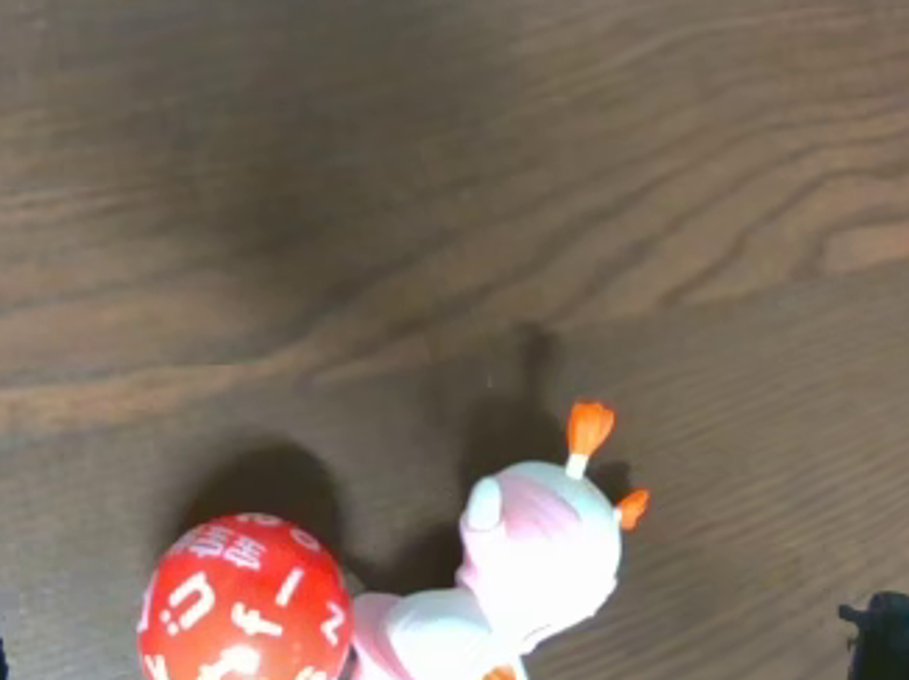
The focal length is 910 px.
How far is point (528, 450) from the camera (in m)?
0.343
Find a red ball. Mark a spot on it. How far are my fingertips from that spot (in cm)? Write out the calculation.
Where the fingertips would meet: pixel (410, 660), depth ≈ 9.5 cm
Red ball: pixel (243, 628), depth ≈ 24.6 cm
Ahead = object depth − fingertip depth = 24.6 − 9.5 = 15.1 cm
Right of the fingertips ≈ -4.6 cm
Down from the fingertips ≈ 4.7 cm
Straight-line distance = √(ahead² + right² + down²) = √(15.1² + (-4.6)² + 4.7²) = 16.5 cm
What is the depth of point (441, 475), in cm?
33.4
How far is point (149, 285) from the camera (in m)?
0.324
